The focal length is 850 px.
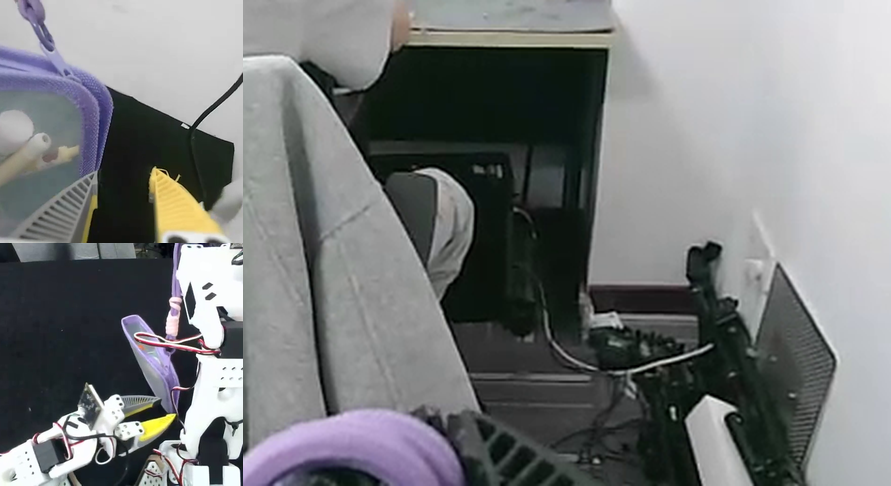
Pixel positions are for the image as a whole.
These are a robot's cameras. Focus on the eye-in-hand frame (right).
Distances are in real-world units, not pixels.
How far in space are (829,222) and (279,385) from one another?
897 millimetres

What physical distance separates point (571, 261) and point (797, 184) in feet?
2.42

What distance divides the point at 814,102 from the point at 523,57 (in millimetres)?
656

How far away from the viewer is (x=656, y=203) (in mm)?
1867

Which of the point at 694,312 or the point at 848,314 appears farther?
the point at 694,312

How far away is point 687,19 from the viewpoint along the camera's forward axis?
168.1 cm

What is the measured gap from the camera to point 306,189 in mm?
588

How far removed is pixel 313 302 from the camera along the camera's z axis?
61.4 centimetres

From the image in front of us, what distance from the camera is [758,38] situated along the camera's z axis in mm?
1648

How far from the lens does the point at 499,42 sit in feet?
4.99

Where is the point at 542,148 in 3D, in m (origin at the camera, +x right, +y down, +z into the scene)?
(-0.055, -0.210, 1.904)

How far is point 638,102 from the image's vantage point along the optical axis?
5.796 ft

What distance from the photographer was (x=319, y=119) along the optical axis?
1.935 ft

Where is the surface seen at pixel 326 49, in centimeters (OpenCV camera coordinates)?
(-27.2, -21.9, 95.1)

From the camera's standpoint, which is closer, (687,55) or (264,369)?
(264,369)

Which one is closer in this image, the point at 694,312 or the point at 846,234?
the point at 846,234

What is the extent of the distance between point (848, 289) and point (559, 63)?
0.84m
